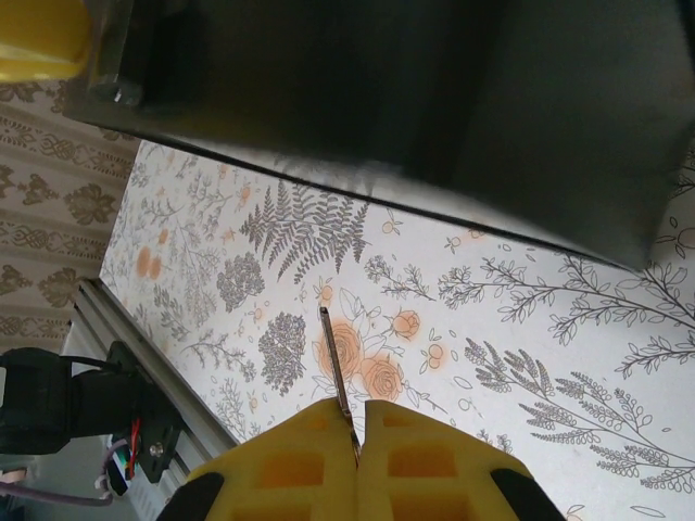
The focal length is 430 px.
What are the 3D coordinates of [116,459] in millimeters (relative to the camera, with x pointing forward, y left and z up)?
(489, 273, -233)

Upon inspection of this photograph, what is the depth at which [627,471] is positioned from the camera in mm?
174

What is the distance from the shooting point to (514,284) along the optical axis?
220 mm

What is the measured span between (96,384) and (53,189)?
14.27 inches

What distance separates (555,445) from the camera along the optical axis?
19.3 centimetres

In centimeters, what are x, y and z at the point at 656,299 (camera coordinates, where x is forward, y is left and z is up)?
(17.8, -13.0, -1.7)

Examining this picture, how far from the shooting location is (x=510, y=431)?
207 mm

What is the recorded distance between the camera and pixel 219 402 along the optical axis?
37.4 centimetres

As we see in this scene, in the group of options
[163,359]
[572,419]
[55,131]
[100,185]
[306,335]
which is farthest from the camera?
[100,185]

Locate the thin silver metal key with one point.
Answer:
(337, 380)

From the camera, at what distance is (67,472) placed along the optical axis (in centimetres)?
58.5

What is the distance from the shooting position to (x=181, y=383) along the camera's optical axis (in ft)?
1.40

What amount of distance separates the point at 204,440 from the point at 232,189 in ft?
0.78

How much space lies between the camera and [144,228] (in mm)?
557

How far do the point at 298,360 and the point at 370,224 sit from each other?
0.12 m

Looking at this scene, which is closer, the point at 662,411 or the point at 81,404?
the point at 662,411

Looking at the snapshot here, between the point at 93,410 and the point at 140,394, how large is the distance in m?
0.05

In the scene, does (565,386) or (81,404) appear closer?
(565,386)
